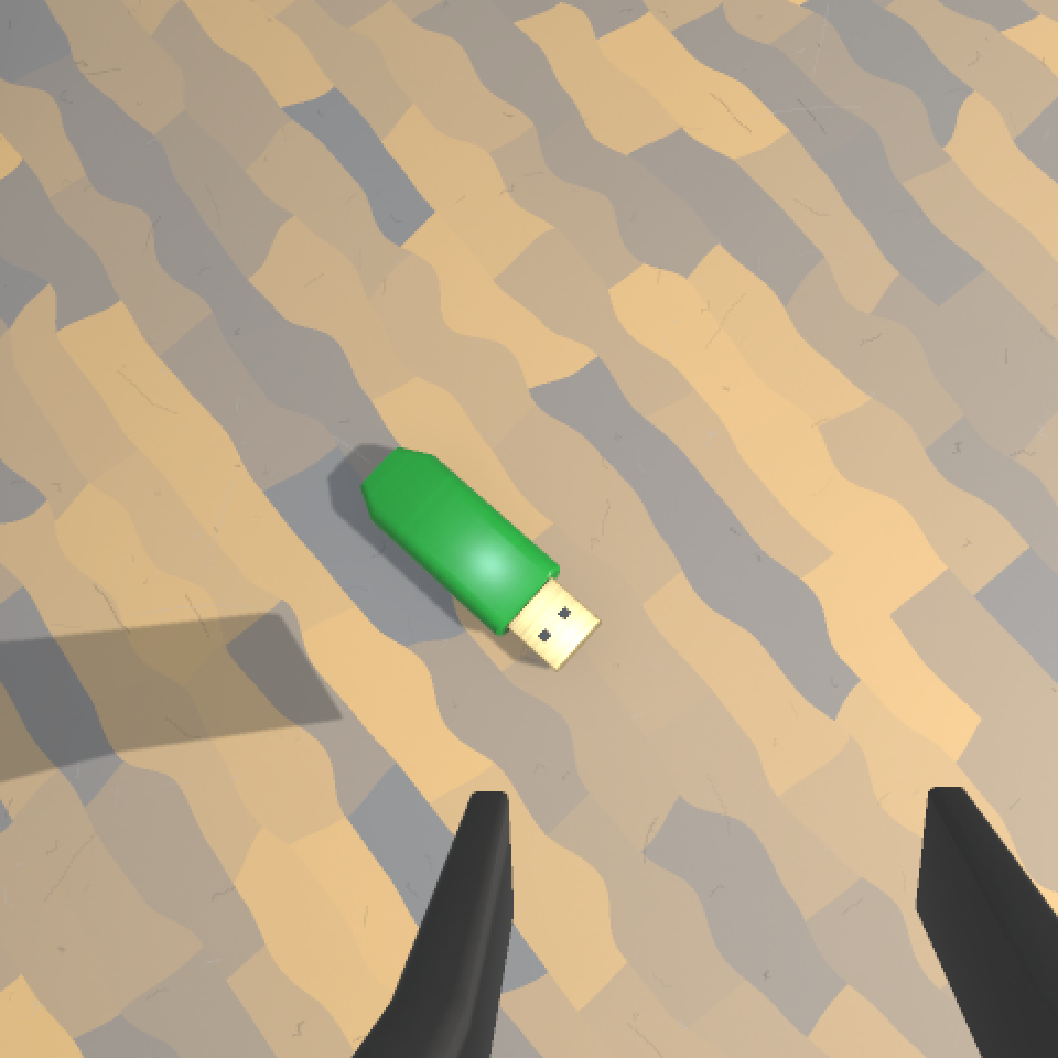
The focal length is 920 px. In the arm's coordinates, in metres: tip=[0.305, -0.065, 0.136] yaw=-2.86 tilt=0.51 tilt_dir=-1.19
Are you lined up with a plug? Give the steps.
Plug: pixel (477, 554)
Going straight down, the gripper lands at: (701, 801)
Offset right in the picture ≈ -0.039 m
Offset up in the picture ≈ 0.044 m
Picture right, in the arm's axes = (cos(yaw), sin(yaw)) = (cos(-2.86), sin(-2.86)) = (-0.961, -0.278)
Picture up, in the arm's axes = (-sin(yaw), cos(yaw)) = (0.278, -0.961)
Move = offset right × picture right + offset up × picture up = -0.039 × (-0.961, -0.278) + 0.044 × (0.278, -0.961) = (0.050, -0.031) m
Target = tip + move = (0.305, -0.065) + (0.050, -0.031) = (0.355, -0.096) m
Length of the move = √(0.050² + (-0.031)²) = 0.059 m
Lined up (within 0.02 m)? 0.059 ≥ 0.02, so no
